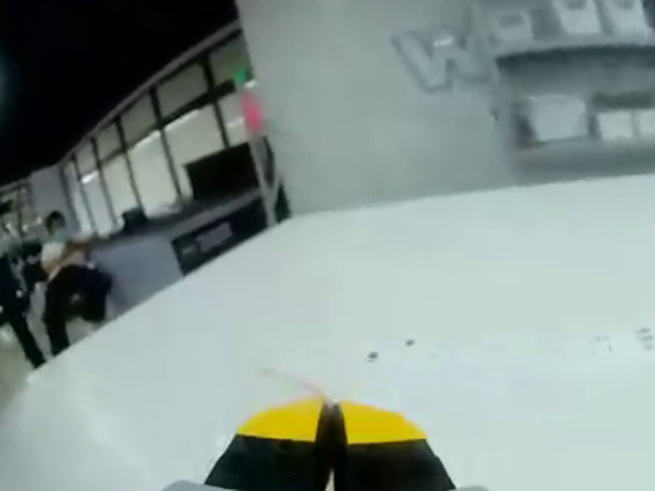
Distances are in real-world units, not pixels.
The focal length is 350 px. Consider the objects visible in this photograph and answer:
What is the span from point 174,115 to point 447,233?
3980mm

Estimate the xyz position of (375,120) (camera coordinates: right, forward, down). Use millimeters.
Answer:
(348, 2364, -896)

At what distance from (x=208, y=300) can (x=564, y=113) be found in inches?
82.46

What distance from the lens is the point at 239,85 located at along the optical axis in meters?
3.24

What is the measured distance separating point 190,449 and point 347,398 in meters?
0.13

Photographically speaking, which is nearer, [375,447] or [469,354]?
[375,447]

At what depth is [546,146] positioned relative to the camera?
1.69 meters

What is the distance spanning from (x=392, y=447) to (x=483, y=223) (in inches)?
21.65

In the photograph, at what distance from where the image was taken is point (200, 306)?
511mm

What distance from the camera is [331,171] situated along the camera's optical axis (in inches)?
99.79

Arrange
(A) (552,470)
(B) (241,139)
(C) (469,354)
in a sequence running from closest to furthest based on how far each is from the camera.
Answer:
1. (A) (552,470)
2. (C) (469,354)
3. (B) (241,139)

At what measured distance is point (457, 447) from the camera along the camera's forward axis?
0.566ft

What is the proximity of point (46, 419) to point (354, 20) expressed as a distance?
2706mm

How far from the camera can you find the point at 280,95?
242.7 cm

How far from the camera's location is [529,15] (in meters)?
1.39

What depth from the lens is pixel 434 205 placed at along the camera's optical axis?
2.517 feet

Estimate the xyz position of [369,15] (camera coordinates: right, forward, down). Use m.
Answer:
(0.311, 2.123, -1.675)

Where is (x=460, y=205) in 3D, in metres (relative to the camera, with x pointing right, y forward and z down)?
(0.286, 0.706, -0.086)

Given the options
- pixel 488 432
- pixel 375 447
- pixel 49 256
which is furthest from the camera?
pixel 49 256

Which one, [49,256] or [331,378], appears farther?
[49,256]

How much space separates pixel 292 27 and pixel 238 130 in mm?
1429

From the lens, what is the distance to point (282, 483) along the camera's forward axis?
63 millimetres
